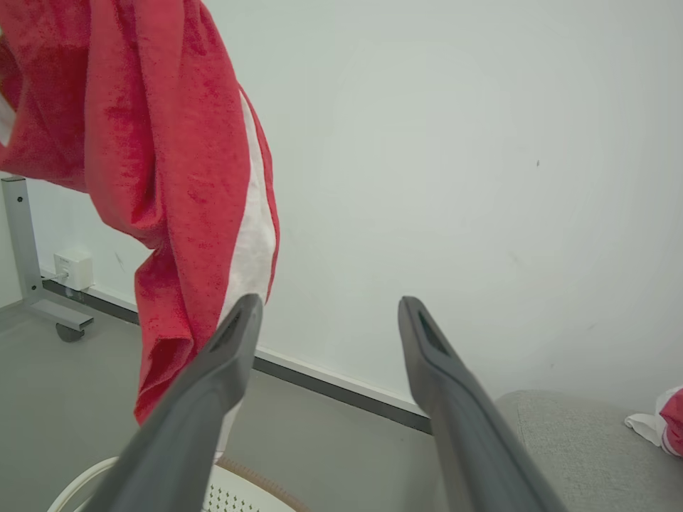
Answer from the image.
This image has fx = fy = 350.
Question: Not the pixel distance, the real one: how far is the spot at pixel (643, 222) from the caster at (70, 333)?
Answer: Roughly 121.0cm.

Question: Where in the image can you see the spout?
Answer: I can't find the spout in this picture.

Question: Where along the depth axis is the spot at pixel (533, 313), counting from the camera?
Answer: Roughly 63.4cm.

Question: depth from camera for the hanging garment at (163, 141)
Answer: Roughly 15.4cm.

Question: Do you think the spot at pixel (563, 294) or the spot at pixel (179, 97) is closer to the camera?
Answer: The spot at pixel (179, 97).

